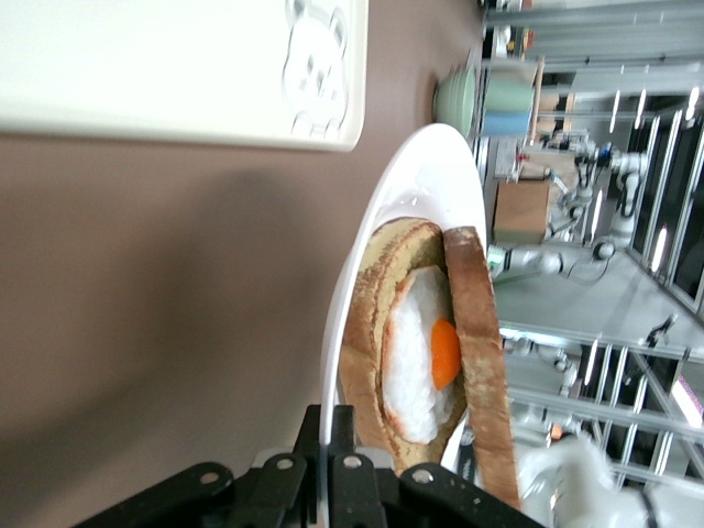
### Find the depth of the fried egg at (x=424, y=352).
Roughly 0.201 m.

### Find the real distance, not the image one, between the surface at (x=87, y=426) and the fried egg at (x=424, y=352).
It's about 0.153 m.

### I want to know how far the surface at (x=487, y=293) is from the camera.
Approximately 0.197 m.

